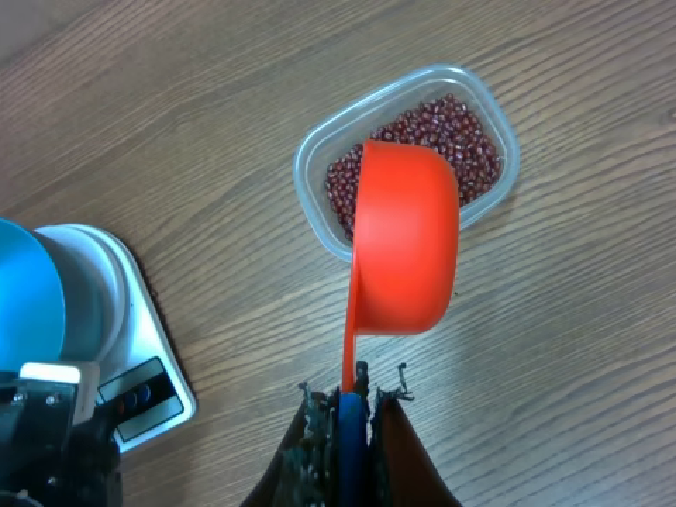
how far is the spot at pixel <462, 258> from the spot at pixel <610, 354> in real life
5.5 inches.
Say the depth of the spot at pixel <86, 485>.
12.4 inches.
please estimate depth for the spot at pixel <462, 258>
15.1 inches.
